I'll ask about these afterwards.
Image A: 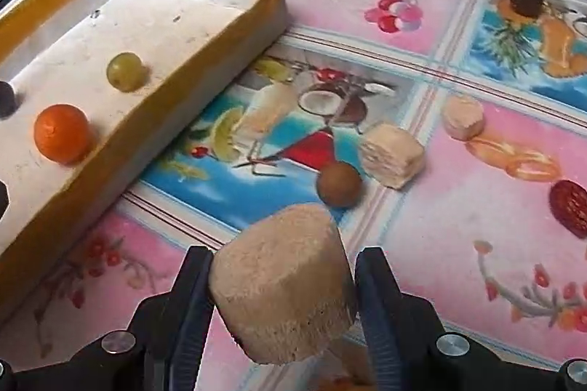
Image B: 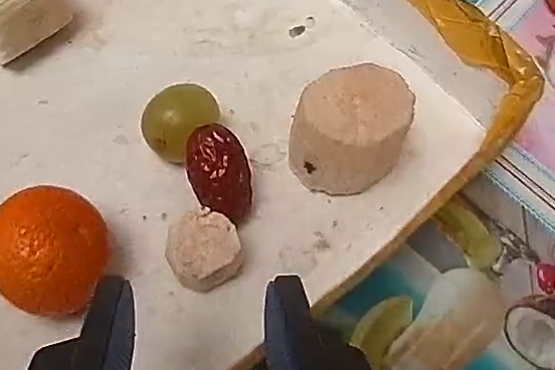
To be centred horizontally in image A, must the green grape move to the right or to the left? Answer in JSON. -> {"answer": "right"}
